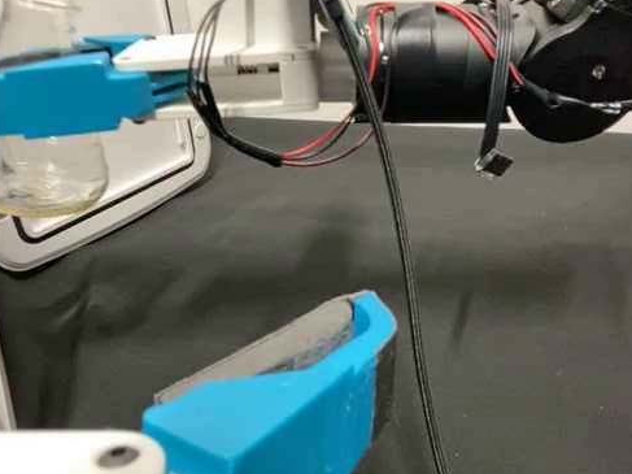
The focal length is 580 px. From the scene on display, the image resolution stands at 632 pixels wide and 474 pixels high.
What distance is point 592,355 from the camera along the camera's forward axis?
369mm

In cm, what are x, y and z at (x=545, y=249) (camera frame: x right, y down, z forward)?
(18.6, 1.1, 48.2)

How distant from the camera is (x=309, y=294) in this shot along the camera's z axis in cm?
44.4

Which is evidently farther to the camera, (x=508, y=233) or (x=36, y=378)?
(x=508, y=233)

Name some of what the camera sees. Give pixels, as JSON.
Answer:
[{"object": "flask", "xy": [39, 160]}]

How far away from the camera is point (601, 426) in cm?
31.8

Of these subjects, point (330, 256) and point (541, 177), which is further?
point (541, 177)

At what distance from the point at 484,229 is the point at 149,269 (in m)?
0.29

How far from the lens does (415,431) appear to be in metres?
0.32

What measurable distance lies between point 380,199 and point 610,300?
237mm

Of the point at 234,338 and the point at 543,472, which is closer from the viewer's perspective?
the point at 543,472

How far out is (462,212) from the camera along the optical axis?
55.2 centimetres

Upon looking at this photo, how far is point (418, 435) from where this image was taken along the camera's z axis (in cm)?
31.7

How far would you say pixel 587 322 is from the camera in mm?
396

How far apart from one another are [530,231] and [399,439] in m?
0.27

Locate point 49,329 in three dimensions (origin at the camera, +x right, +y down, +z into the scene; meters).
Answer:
(-0.194, 0.067, 0.418)

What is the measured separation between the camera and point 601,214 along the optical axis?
1.743 feet

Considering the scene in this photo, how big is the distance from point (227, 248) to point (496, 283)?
0.23 metres
